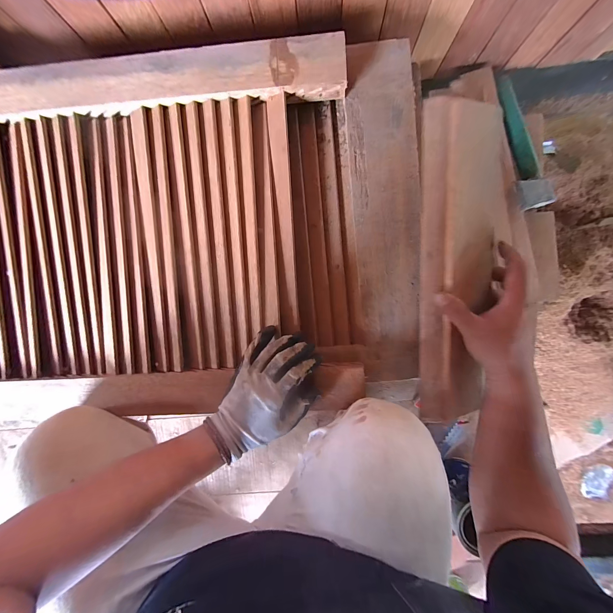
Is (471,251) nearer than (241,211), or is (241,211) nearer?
(471,251)

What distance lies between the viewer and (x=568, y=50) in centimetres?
48.7

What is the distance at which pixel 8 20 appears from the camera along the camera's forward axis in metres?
0.363

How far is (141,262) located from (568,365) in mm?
1788

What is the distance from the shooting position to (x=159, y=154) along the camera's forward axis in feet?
1.250

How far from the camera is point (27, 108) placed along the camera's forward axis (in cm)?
37.5

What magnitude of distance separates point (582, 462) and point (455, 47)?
6.812ft

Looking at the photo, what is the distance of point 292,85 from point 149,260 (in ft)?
1.051

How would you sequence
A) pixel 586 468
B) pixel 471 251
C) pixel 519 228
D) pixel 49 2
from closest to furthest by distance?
pixel 471 251
pixel 49 2
pixel 519 228
pixel 586 468

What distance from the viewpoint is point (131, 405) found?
0.386m

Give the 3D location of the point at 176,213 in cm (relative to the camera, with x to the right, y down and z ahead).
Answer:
(-19.4, -13.9, 38.7)

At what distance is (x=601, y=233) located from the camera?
117.4 cm

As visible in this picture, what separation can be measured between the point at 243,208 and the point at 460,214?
0.287 meters

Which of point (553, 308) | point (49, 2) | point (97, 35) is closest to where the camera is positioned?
point (49, 2)

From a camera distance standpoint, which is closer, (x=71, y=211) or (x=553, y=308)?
(x=71, y=211)

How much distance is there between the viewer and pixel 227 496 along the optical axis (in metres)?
0.615

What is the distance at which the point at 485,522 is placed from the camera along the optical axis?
323mm

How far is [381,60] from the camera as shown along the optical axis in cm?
37.3

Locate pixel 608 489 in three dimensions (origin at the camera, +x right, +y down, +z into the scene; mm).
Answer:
(1654, 1001, 1424)

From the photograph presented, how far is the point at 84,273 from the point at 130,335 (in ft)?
0.394

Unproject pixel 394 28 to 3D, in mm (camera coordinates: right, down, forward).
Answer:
(140, -445, 416)

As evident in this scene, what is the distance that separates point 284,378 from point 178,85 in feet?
1.391

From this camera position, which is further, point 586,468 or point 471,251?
point 586,468
